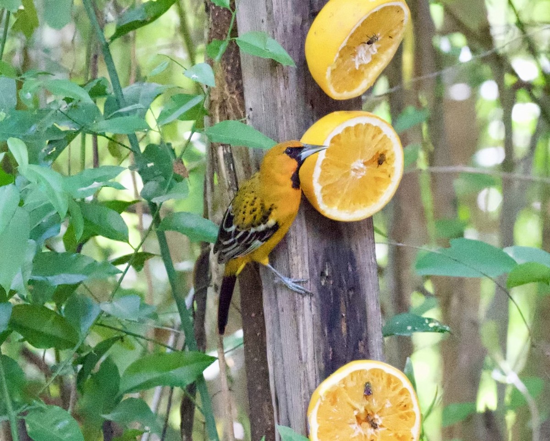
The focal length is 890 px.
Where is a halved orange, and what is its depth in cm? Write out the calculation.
Location: (351, 165)
Endpoints: (336, 219), (366, 112)
Size in pixels = √((366 - 336)² + (219 - 112)²) = 111 px
Actual size ≈ 7.8 cm
Depth = focal length · actual size / size in pixels = 890 · 7.8 / 111 = 62.5 cm
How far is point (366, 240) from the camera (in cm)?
64.4
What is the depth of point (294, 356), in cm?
62.4
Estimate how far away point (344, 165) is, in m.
0.627
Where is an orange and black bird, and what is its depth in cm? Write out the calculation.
Location: (260, 218)
Endpoints: (219, 330), (294, 140)
Size in pixels = √((294 - 219)² + (330 - 140)²) = 204 px
Actual size ≈ 14.8 cm
Depth = focal length · actual size / size in pixels = 890 · 14.8 / 204 = 64.6 cm
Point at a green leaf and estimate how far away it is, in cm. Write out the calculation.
Location: (464, 261)
Endpoints: (416, 261), (513, 259)
Size in pixels = √((513 - 416)² + (261 - 259)²) = 97 px
Actual size ≈ 6.8 cm
Depth = focal length · actual size / size in pixels = 890 · 6.8 / 97 = 62.4 cm
